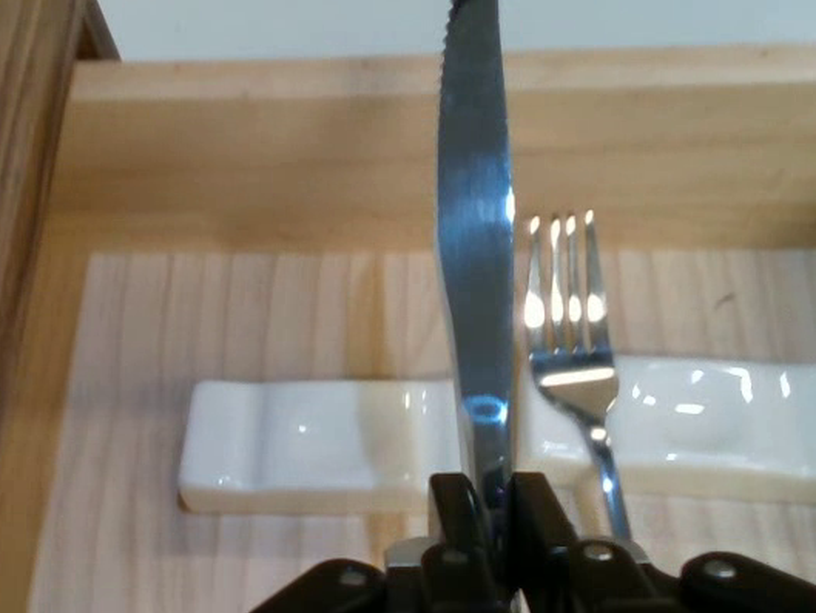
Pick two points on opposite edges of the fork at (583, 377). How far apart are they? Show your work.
Physical size ≈ 2.6 cm
Edges: (536, 385), (616, 373)
Apparent size = sqrt((616 - 536)^2 + (385 - 373)^2) = 81 px
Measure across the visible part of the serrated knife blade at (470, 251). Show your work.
Physical size ≈ 1.4 cm
Edges: (437, 251), (512, 251)
Apparent size = 512 - 437 = 75 px
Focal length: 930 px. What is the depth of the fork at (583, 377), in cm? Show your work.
Distance = focal length * physical size / apparent size = 930 * 2.6 / 81 = 29.9 cm
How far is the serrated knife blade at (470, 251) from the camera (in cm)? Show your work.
Distance = focal length * physical size / apparent size = 930 * 1.4 / 75 = 17.4 cm
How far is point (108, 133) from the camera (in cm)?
30.2
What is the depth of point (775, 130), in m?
0.290
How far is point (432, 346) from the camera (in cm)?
34.5
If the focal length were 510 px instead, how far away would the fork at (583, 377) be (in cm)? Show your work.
Distance = focal length * physical size / apparent size = 510 * 2.6 / 81 = 16.4 cm
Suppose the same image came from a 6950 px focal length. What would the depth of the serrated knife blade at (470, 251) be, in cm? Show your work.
Distance = focal length * physical size / apparent size = 6950 * 1.4 / 75 = 129.7 cm
